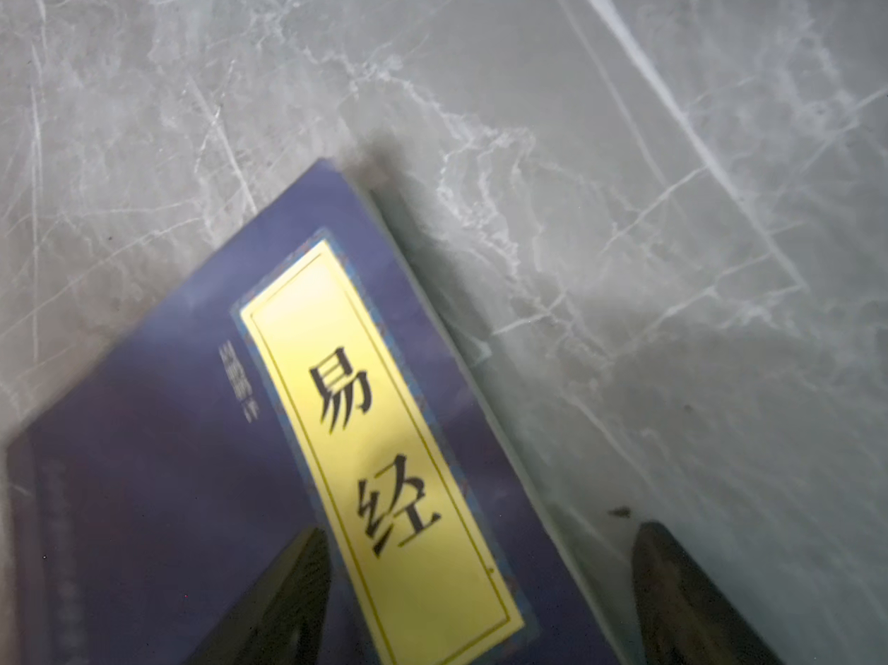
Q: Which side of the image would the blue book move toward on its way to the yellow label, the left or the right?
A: Right
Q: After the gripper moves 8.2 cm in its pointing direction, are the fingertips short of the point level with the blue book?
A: No
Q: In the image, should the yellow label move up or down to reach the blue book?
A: Up
